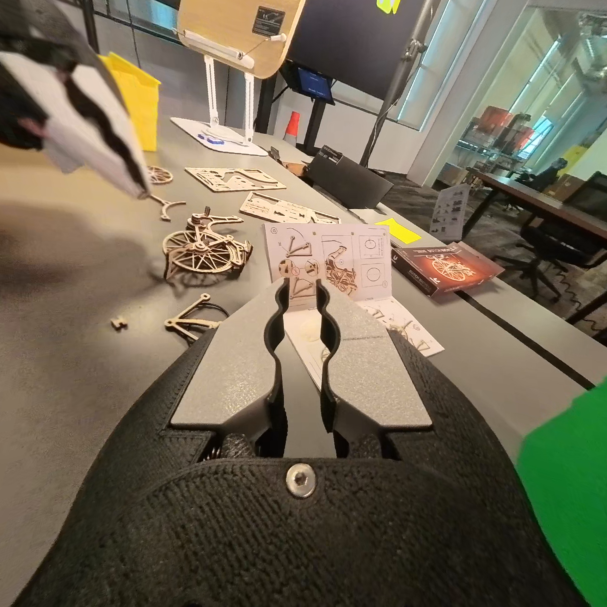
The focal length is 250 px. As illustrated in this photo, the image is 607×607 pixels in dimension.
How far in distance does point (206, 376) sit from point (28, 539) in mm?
115

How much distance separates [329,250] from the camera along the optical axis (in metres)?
0.27

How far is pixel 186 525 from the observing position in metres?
0.04

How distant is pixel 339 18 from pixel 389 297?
6.195 feet

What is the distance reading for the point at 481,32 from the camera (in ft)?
12.25

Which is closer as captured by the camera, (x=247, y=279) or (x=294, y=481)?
(x=294, y=481)

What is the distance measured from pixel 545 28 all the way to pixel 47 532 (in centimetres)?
707.7

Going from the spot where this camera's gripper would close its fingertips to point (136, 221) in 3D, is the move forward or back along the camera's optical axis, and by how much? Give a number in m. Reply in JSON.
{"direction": "forward", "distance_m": 0.133}

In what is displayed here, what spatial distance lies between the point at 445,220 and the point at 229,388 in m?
2.53

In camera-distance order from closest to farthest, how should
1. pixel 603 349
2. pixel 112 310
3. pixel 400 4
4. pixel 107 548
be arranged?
pixel 107 548 → pixel 112 310 → pixel 603 349 → pixel 400 4

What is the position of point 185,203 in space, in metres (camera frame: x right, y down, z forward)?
(-0.161, -0.136, 0.346)

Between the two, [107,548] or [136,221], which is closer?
[107,548]

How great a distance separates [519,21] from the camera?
11.590ft

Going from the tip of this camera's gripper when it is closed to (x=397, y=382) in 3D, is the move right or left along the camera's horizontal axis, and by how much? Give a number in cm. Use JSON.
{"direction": "right", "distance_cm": 2.8}

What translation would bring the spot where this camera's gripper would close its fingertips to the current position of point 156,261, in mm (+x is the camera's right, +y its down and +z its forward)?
(-142, -27, 94)

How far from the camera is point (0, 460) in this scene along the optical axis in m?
0.12

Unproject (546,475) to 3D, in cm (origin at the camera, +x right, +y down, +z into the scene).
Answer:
(14.7, 10.4, 15.4)

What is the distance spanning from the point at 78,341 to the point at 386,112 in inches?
32.74

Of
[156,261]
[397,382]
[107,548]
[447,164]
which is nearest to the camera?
[107,548]

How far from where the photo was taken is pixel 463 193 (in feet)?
6.66

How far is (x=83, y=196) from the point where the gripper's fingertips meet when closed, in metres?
0.31

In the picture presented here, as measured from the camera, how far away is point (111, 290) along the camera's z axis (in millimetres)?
207

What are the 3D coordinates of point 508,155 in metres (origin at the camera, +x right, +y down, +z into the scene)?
(4.007, -2.889, 4.977)

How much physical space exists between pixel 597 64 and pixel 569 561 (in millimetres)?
7598

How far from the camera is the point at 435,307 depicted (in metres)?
0.34

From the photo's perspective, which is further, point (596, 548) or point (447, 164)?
point (447, 164)

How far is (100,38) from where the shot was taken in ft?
6.25
